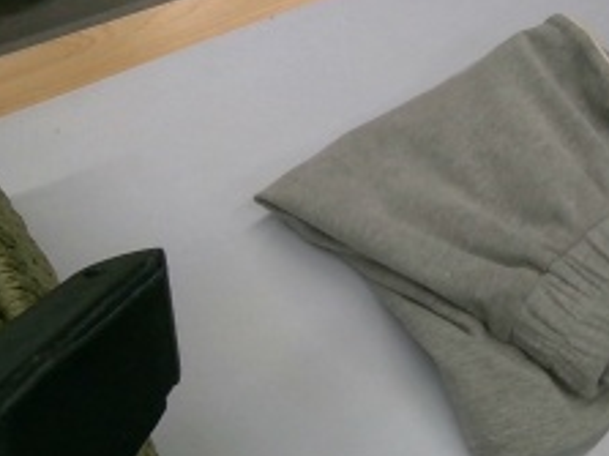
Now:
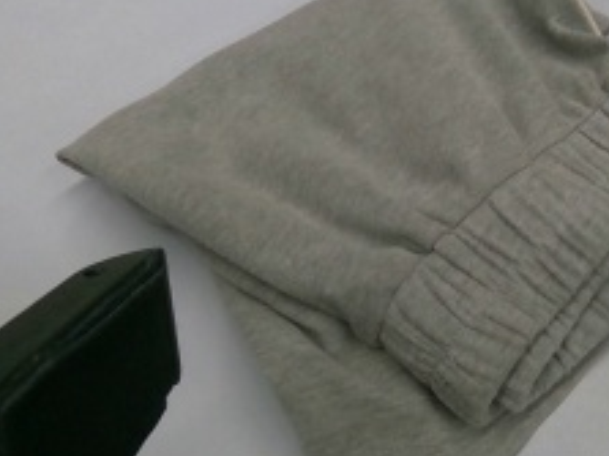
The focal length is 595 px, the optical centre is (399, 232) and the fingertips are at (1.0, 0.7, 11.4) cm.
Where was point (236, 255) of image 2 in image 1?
[407, 269]
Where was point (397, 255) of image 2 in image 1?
[524, 272]
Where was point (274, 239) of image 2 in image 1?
[435, 258]
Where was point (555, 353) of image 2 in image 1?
out of view
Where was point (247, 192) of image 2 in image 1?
[405, 227]
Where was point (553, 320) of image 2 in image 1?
out of view
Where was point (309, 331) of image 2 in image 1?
[461, 326]
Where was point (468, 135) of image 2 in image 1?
[565, 191]
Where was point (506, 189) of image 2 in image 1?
[597, 230]
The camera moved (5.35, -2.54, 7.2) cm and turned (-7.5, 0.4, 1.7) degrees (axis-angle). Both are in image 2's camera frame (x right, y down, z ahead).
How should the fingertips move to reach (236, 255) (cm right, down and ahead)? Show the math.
In image 1: (407, 269)
Lens distortion: small
Corrected for the turn = (407, 269) rotated by (7.5, -0.4, -1.7) degrees = (403, 191)
Shift in x = 403 − 236 = 167 px
Pixels from centre = 403 − 399 = 4 px
Depth = (focal length × move right − pixels from centre × move ahead) / shift = (595 × 5.35 − 4 × 7.2) / 167 = (3183.25 − 28.8) / 167 = 3154.45 / 167 = 18.9 cm
Right of the camera = (x − centre x) × depth / focal length = (236 − 399) × 18.9 / 595 = -5.2 cm
Down from the camera = (y − centre y) × depth / focal length = (255 − 232) × 18.9 / 595 = 0.7 cm
From the fingertips = (right, down, depth) − fingertips = (-5.2, 0.7, 18.9) − (1.0, 0.7, 11.4) = (-6.2, 0.0, 7.5) cm
Between the fingers? no
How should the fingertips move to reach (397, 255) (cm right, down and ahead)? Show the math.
In image 1: (524, 272)
Lens distortion: small
Corrected for the turn = (524, 272) rotated by (7.5, -0.4, -1.7) degrees = (520, 190)
Shift in x = 520 − 397 = 123 px
Pixels from centre = 520 − 399 = 121 px
Depth = (focal length × move right − pixels from centre × move ahead) / shift = (595 × 5.35 − 121 × 7.2) / 123 = (3183.25 − 871.2) / 123 = 2312.05 / 123 = 18.8 cm
Right of the camera = (x − centre x) × depth / focal length = (397 − 399) × 18.8 / 595 = -0.1 cm
Down from the camera = (y − centre y) × depth / focal length = (255 − 232) × 18.8 / 595 = 0.7 cm
From the fingertips = (right, down, depth) − fingertips = (-0.1, 0.7, 18.8) − (1.0, 0.7, 11.4) = (-1.1, 0.0, 7.4) cm
Between the fingers? no
